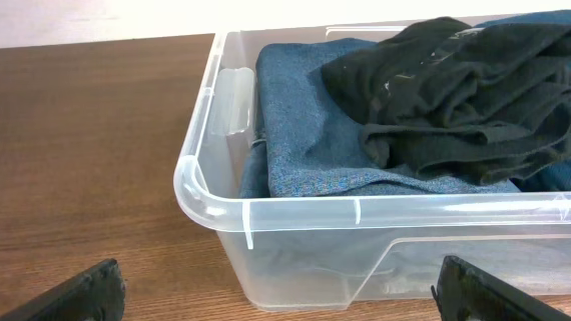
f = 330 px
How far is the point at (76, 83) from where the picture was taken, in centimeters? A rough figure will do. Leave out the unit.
45

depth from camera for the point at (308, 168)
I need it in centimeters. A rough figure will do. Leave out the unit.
18

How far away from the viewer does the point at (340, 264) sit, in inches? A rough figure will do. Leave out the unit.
7

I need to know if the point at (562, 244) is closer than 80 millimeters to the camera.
no

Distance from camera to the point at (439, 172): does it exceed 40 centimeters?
no

